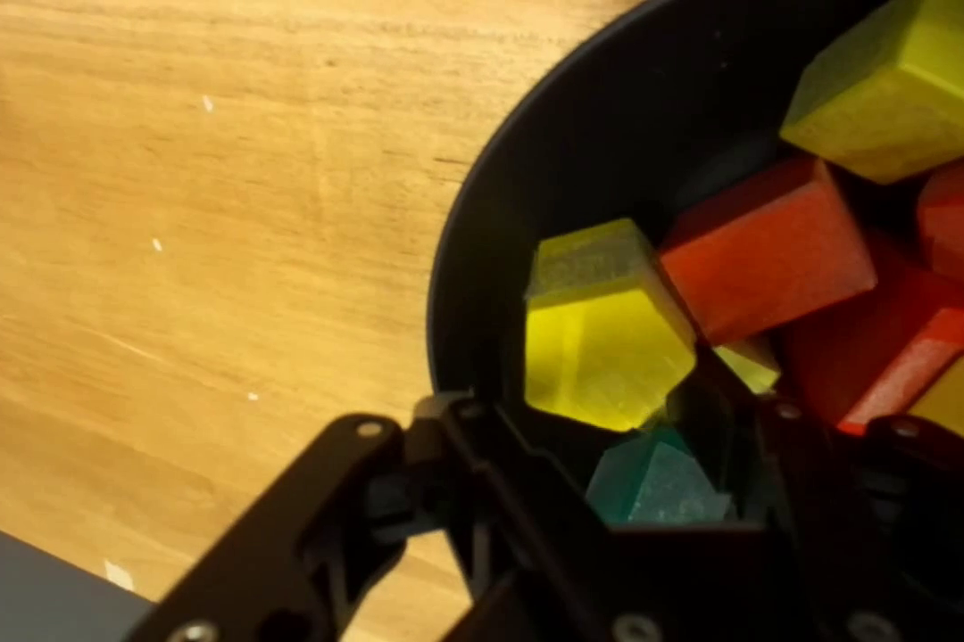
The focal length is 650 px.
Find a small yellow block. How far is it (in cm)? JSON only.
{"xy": [748, 355], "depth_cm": 16.3}
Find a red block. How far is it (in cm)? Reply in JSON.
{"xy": [764, 255], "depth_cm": 14.5}
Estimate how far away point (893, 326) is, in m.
0.140
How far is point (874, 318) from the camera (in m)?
0.146
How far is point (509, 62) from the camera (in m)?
0.181
